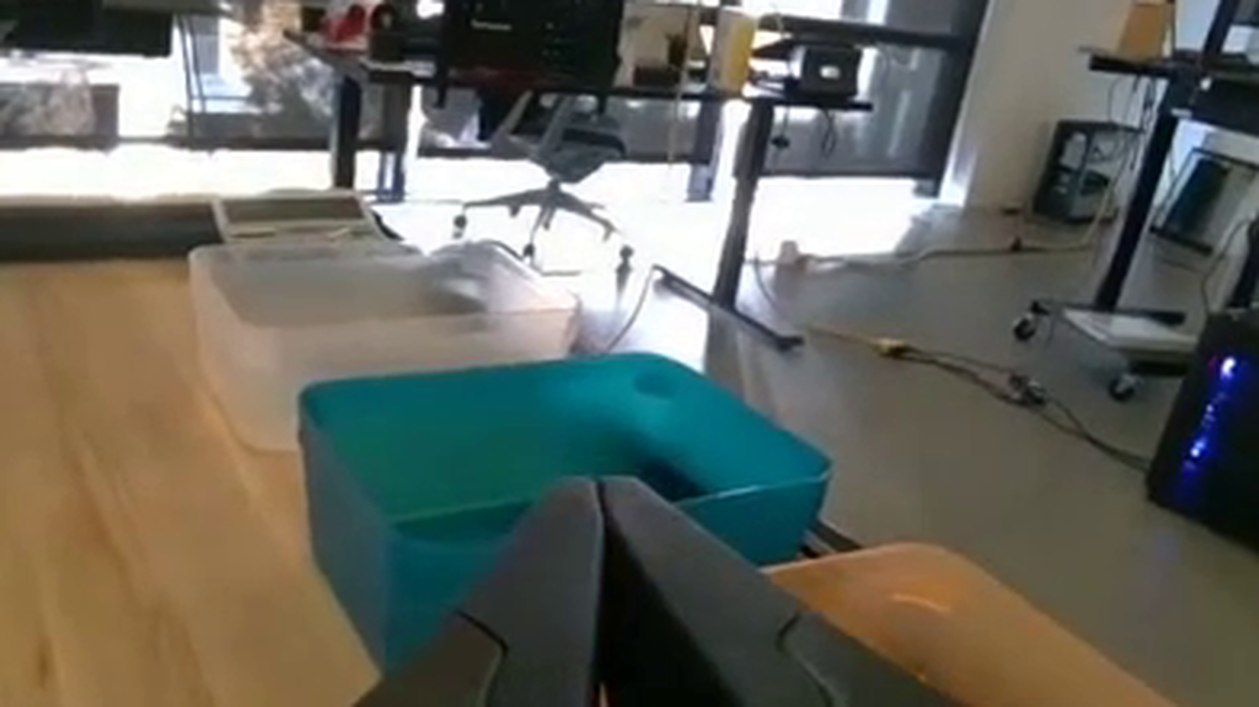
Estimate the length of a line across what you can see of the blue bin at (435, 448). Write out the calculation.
True span ≈ 19.5 cm
Edges: (314, 536), (763, 416)
Span in the image = sqrt((763 - 314)^2 + (536 - 416)^2) = 465 px
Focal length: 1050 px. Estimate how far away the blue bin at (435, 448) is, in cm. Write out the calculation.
Distance = focal length * true span / span in the image = 1050 * 19.5 / 465 = 44.0 cm
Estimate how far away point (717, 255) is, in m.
3.888
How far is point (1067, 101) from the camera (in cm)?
519.2
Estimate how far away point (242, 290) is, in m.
0.584
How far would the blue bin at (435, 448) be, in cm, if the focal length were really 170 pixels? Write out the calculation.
Distance = focal length * true span / span in the image = 170 * 19.5 / 465 = 7.1 cm
